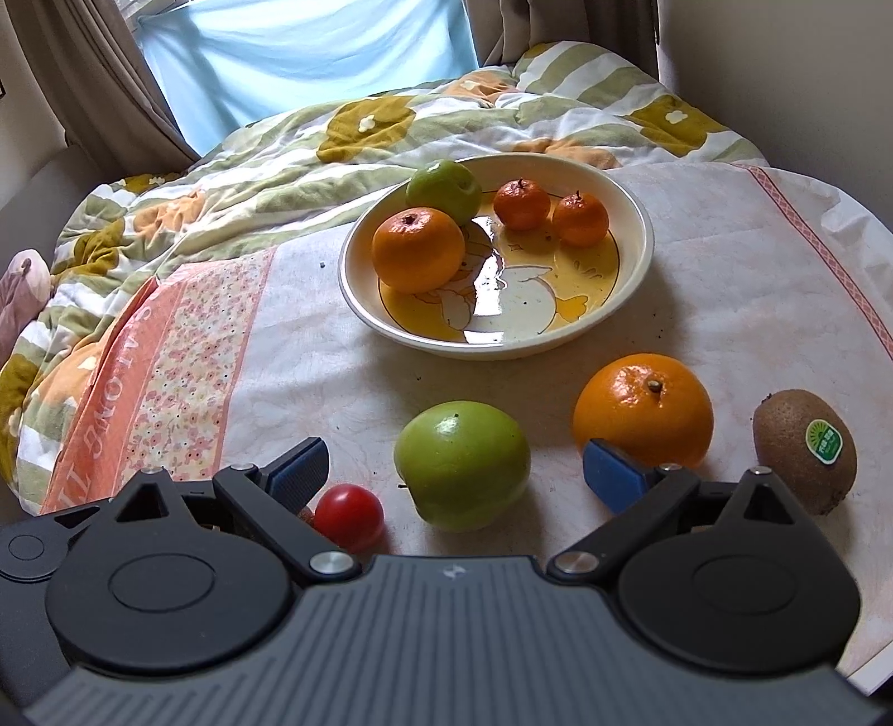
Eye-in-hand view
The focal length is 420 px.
Would the green apple make it through a 11 centimeters-wide passage?
Options: Yes | No
Yes

Please compute the straight-line distance between the tomato @ (349,517) and the green apple @ (462,464).
Options: 6.1 centimeters | 4.3 centimeters
6.1 centimeters

Quick one: depth of the green apple?
Options: 14.9 centimeters | 8.6 centimeters
14.9 centimeters

